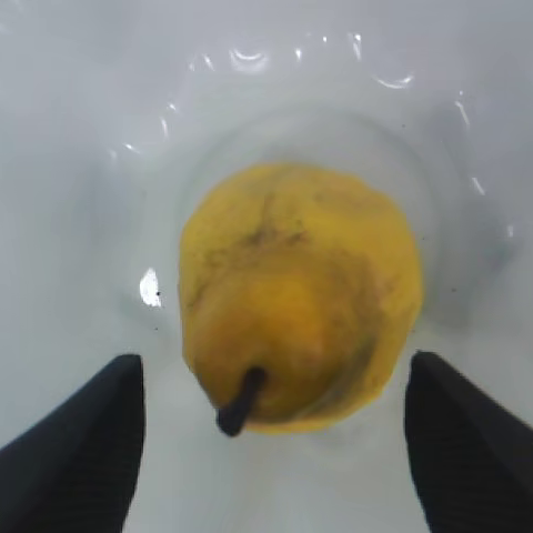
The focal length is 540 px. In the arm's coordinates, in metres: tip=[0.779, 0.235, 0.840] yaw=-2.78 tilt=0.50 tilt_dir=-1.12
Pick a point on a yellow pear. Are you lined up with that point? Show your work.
Yellow pear: pixel (300, 293)
Spot straight below the gripper: (275, 392)
Gap right in the image ≈ 0.006 m
Gap up in the image ≈ 0.020 m
Image right, in the arm's axes = (cos(yaw), sin(yaw)) = (cos(-2.78), sin(-2.78)) = (-0.935, -0.354)
Image up, in the arm's axes = (-sin(yaw), cos(yaw)) = (0.354, -0.935)
Move = gap right × image right + gap up × image up = 0.006 × (-0.935, -0.354) + 0.020 × (0.354, -0.935) = (0.001, -0.021) m
Target = tip + move = (0.779, 0.235) + (0.001, -0.021) = (0.780, 0.214) m
Distance to move = √(0.001² + (-0.021)²) = 0.021 m
Lined up (within 0.02 m)? 0.021 ≥ 0.02, so no
